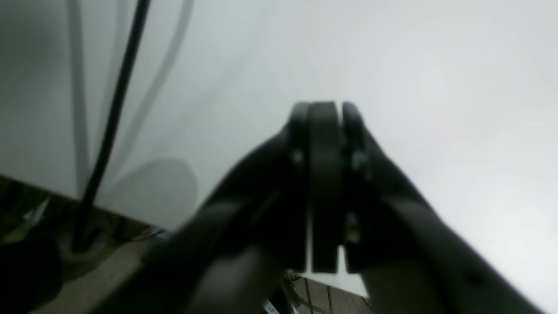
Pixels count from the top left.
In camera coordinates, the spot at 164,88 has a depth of 0.229 m.
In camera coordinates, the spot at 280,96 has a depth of 0.228 m.
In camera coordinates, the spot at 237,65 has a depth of 0.229 m.
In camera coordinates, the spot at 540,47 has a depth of 0.228 m.
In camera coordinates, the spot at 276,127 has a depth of 0.228 m.
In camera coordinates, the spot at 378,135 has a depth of 0.229 m.
